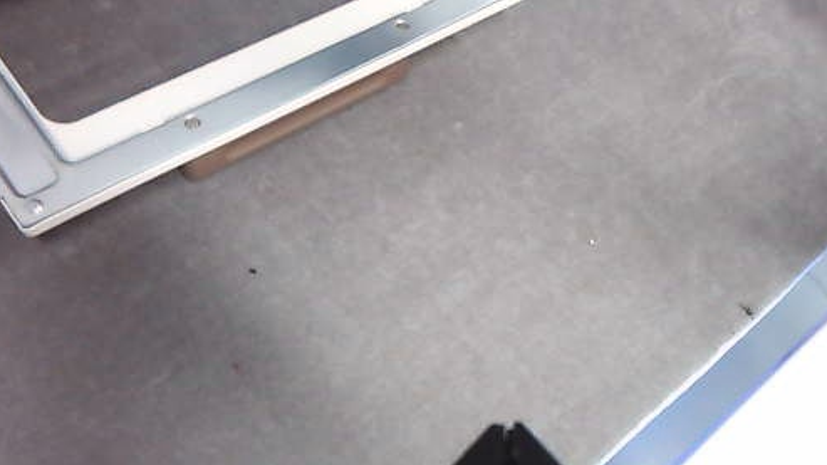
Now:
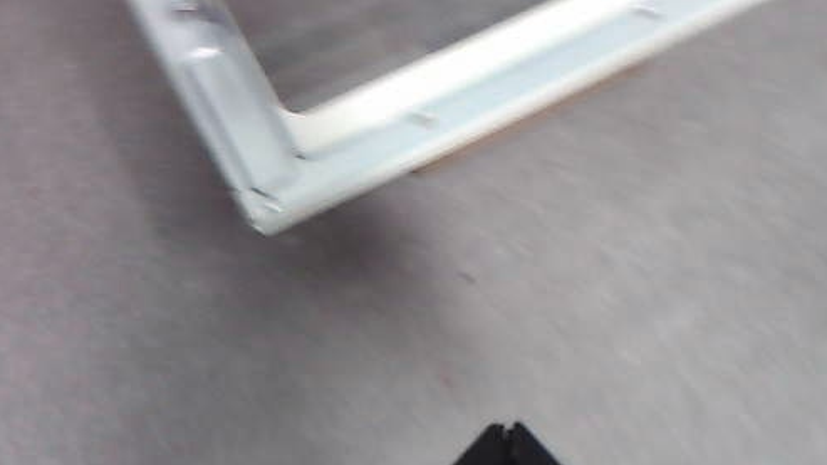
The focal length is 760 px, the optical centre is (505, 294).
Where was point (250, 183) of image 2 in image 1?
[12, 189]
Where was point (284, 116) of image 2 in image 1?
[46, 127]
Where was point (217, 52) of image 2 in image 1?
out of view
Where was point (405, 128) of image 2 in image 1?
[174, 130]
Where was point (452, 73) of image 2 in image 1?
[215, 79]
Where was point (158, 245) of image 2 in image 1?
out of view
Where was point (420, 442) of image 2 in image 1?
[214, 425]
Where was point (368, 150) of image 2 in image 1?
[135, 151]
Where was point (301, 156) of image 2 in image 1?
[66, 162]
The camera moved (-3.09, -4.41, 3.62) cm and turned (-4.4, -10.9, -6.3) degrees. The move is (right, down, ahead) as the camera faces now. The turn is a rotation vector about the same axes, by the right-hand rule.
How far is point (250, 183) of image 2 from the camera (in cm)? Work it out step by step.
In image 1: (12, 189)
Lens distortion: small
With the camera's turn undone = (12, 189) rotated by (4.4, 10.9, 6.3) degrees = (207, 100)
Shift in y = 100 - 183 = -83 px
Pixels from centre = 100 - 294 = -194 px
Depth = (focal length * move down - pixels from centre * move ahead) / shift = (760 * (-4.41) - (-194) * 3.62) / (-83) = (-3351.6 - (-702.28)) / (-83) = -2649.32 / (-83) = 31.9 cm
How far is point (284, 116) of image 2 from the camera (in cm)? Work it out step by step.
In image 1: (46, 127)
Lens distortion: small
With the camera's turn undone = (46, 127) rotated by (4.4, 10.9, 6.3) degrees = (239, 43)
Shift in y = 43 - 116 = -73 px
Pixels from centre = 43 - 294 = -251 px
Depth = (focal length * move down - pixels from centre * move ahead) / shift = (760 * (-4.41) - (-251) * 3.62) / (-73) = (-3351.6 - (-908.62)) / (-73) = -2442.98 / (-73) = 33.5 cm
